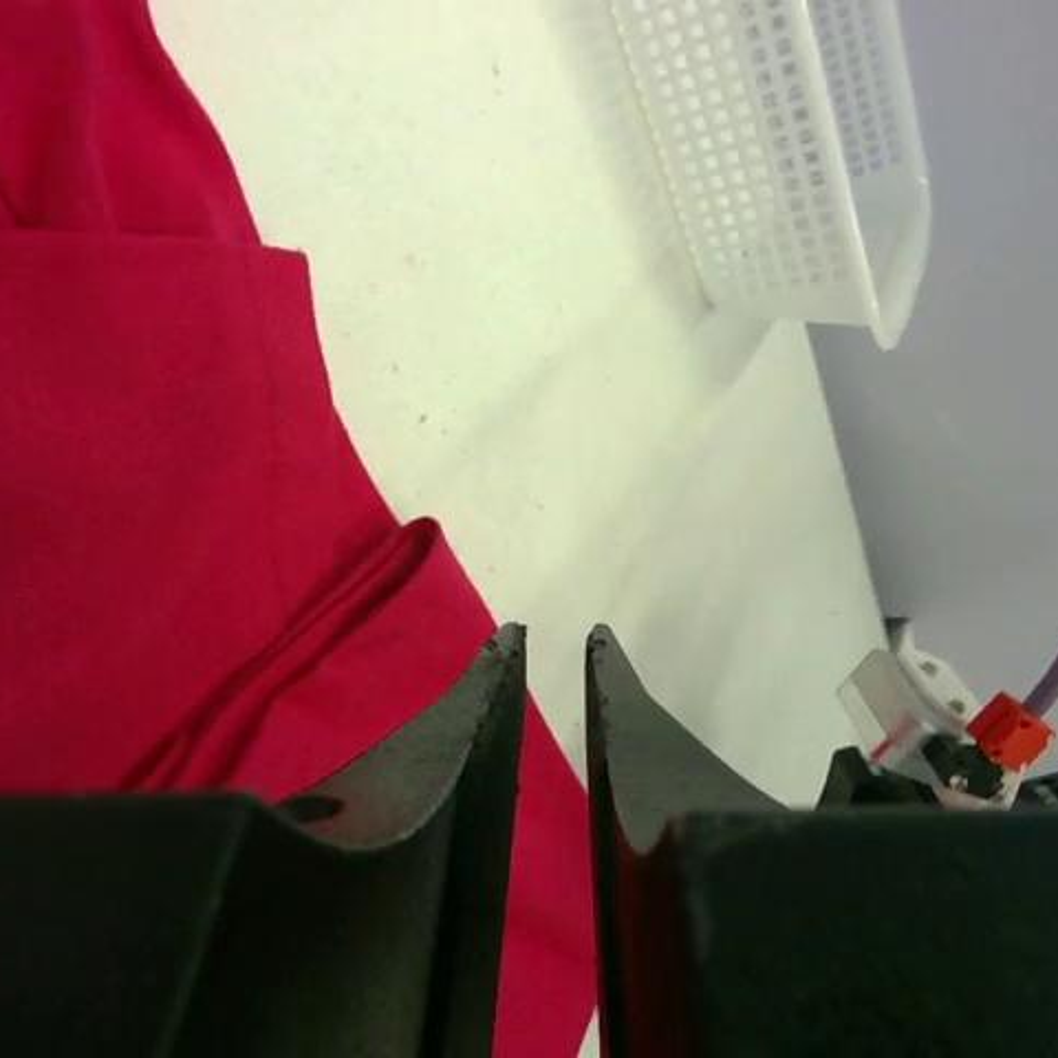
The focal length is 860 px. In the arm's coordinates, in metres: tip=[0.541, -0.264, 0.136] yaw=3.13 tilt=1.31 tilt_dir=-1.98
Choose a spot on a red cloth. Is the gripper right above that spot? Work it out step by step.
Red cloth: at (150, 583)
Spot straight below the gripper: (192, 699)
Gap right in the image ≈ -0.014 m
Gap up in the image ≈ 0.026 m
Image right, in the arm's axes = (cos(yaw), sin(yaw)) = (cos(3.13), sin(3.13)) = (-1.000, 0.012)
Image up, in the arm's axes = (-sin(yaw), cos(yaw)) = (-0.012, -1.000)
Move = gap right × image right + gap up × image up = -0.014 × (-1.000, 0.012) + 0.026 × (-0.012, -1.000) = (0.014, -0.026) m
New position = tip + move = (0.541, -0.264) + (0.014, -0.026) = (0.555, -0.290) m
Length of the move = √(0.014² + (-0.026)²) = 0.030 m
Lined up (within 0.02 m)? 0.030 ≥ 0.02, so no
